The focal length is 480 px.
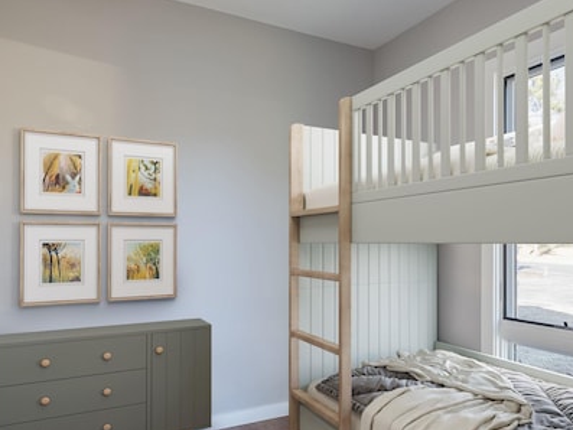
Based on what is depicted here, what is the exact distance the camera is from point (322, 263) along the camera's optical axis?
2.57m

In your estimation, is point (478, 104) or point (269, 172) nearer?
point (478, 104)

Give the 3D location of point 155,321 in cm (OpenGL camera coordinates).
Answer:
(-78, -64, -296)

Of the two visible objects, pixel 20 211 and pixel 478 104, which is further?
pixel 20 211

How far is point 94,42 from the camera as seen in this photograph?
9.62ft

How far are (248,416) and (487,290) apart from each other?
5.64 feet

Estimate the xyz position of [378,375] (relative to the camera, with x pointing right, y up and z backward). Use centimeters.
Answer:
(45, -78, -228)

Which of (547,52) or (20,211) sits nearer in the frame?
(547,52)

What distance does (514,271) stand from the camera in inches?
103

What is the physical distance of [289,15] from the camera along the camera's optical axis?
3.26 m

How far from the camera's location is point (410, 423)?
1691mm

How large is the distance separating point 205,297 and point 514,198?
7.41 ft

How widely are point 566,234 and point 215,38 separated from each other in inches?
106

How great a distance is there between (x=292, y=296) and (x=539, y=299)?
133 centimetres

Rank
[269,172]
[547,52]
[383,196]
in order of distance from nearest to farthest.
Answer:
[547,52] → [383,196] → [269,172]

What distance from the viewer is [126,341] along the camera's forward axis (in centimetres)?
257

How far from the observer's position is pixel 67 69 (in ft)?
9.38

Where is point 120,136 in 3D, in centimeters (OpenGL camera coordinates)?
(-95, 45, -296)

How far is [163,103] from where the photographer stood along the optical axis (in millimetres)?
3083

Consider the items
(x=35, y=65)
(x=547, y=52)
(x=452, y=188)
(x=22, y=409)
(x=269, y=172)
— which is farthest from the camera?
(x=269, y=172)

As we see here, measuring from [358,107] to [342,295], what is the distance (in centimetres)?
82

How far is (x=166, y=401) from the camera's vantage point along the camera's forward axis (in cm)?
264

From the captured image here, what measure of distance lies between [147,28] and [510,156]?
2.42 metres
